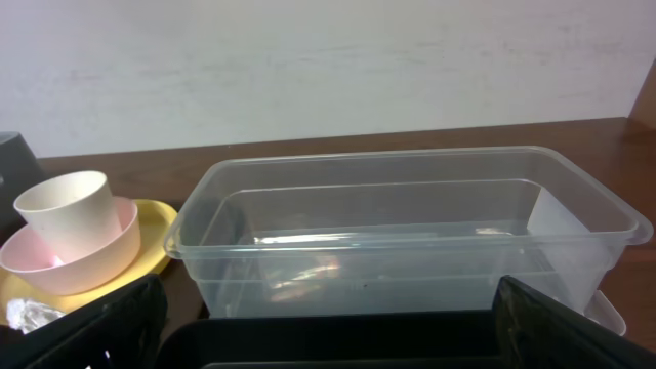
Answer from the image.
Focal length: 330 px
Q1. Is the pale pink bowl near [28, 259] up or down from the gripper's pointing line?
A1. Down

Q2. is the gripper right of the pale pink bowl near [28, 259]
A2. Yep

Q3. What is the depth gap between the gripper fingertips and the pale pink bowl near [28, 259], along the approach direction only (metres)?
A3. Around 0.176 metres

